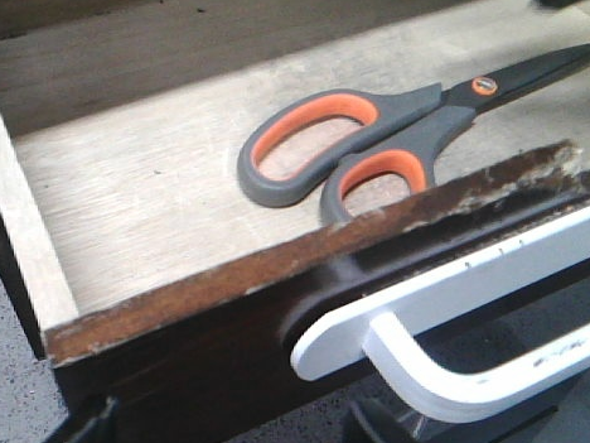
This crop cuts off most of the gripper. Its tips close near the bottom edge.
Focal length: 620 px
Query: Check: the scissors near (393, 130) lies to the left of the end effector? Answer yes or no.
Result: no
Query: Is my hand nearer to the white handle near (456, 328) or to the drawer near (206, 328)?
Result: the drawer
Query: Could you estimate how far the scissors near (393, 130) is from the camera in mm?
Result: about 268 millimetres
